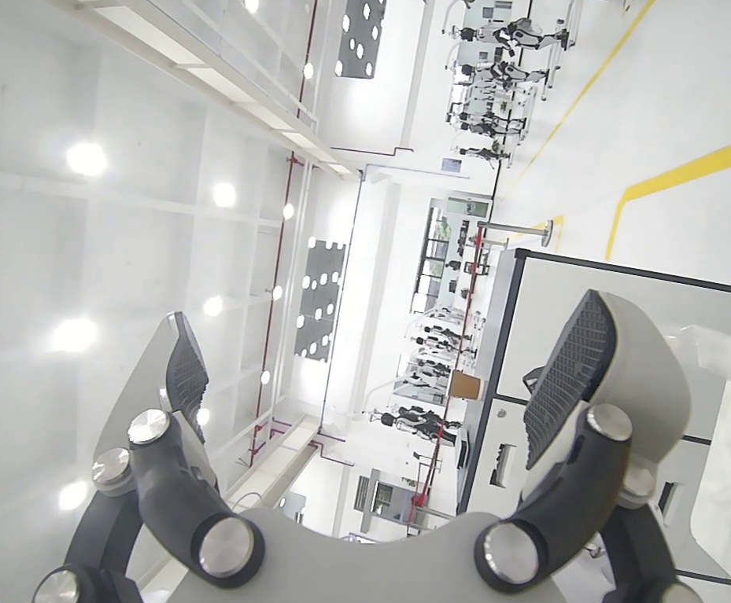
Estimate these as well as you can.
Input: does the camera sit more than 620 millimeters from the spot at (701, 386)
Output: yes
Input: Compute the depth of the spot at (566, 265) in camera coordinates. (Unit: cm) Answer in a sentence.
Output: The range from the camera to the spot at (566, 265) is 85.0 centimeters.
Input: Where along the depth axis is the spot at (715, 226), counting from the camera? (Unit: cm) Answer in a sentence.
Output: From where the picture was taken, the spot at (715, 226) is about 146.8 centimeters away.
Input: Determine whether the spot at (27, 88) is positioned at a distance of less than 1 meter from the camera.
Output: no
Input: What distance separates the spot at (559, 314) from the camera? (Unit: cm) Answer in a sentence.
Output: From where the picture was taken, the spot at (559, 314) is about 86.4 centimeters away.
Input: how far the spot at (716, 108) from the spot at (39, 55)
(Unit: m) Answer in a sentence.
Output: The distance separating the spot at (716, 108) and the spot at (39, 55) is roughly 5.329 meters.
